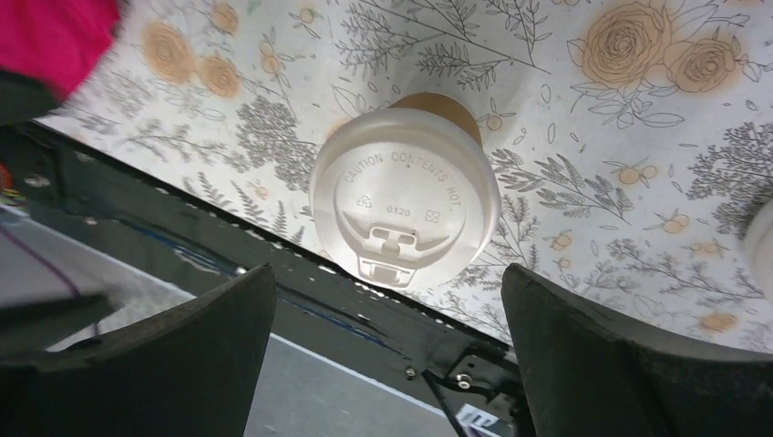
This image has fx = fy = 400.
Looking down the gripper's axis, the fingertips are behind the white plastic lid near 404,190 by 36 mm.
